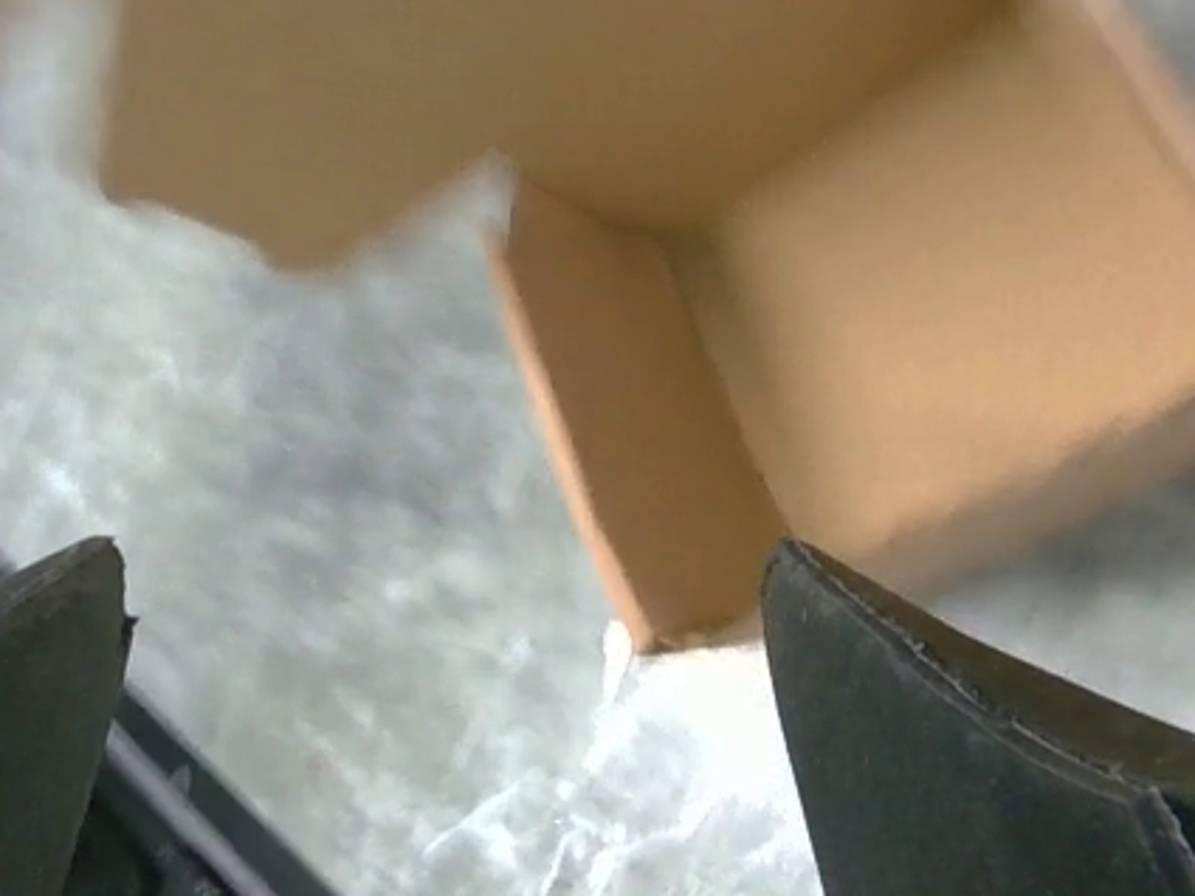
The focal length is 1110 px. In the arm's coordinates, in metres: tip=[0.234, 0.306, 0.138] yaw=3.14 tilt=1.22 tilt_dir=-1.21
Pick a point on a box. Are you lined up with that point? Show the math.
Box: pixel (889, 266)
Spot straight below the gripper: (872, 601)
Offset right in the picture ≈ 0.010 m
Offset up in the picture ≈ 0.074 m
Picture right, in the arm's axes = (cos(yaw), sin(yaw)) = (cos(3.14), sin(3.14)) = (-1.000, 0.002)
Picture up, in the arm's axes = (-sin(yaw), cos(yaw)) = (-0.002, -1.000)
Move = offset right · picture right + offset up · picture up = 0.010 · (-1.000, 0.002) + 0.074 · (-0.002, -1.000) = (-0.010, -0.074) m
Target = tip + move = (0.234, 0.306) + (-0.010, -0.074) = (0.224, 0.232) m
Length of the move = √((-0.010)² + (-0.074)²) = 0.075 m
Lined up (within 0.02 m)? 0.075 ≥ 0.02, so no
